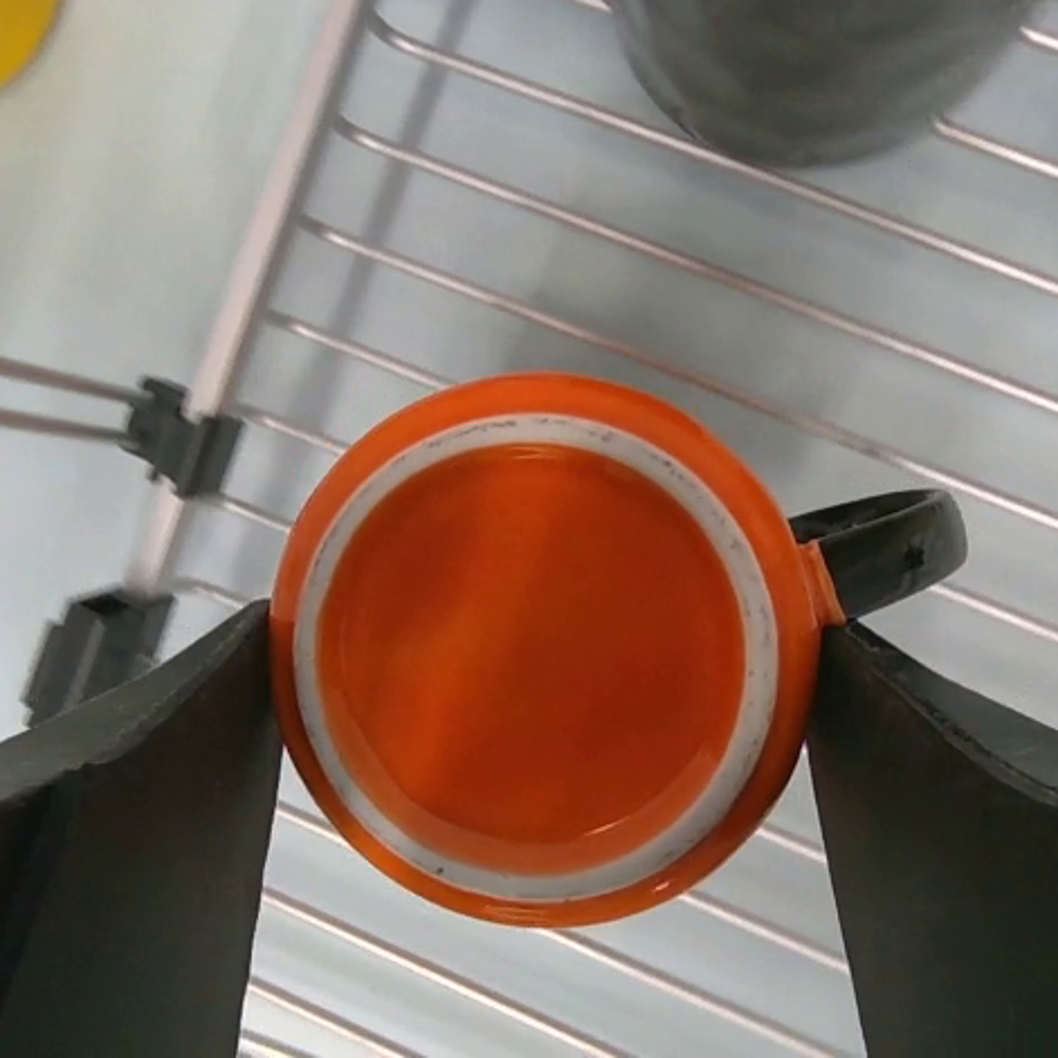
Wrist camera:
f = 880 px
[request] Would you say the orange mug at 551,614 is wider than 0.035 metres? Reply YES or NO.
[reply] YES.
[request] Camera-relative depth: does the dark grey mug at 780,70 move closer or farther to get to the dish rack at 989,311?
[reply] Farther.
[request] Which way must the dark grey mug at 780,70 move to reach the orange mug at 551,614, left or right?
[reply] Left.
